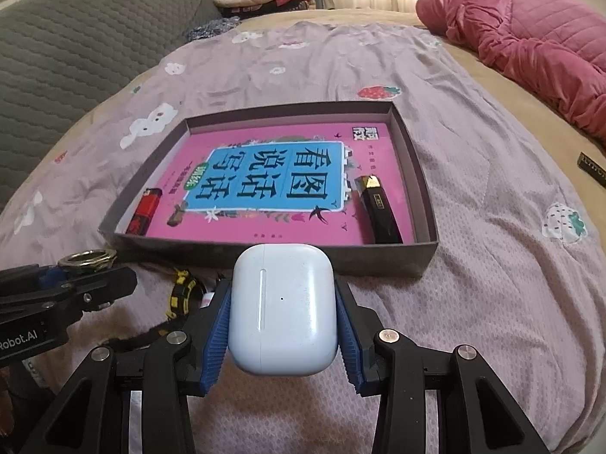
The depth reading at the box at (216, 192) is 273 mm.
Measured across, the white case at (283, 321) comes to 41 mm.
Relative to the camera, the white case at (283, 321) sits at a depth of 93 mm.
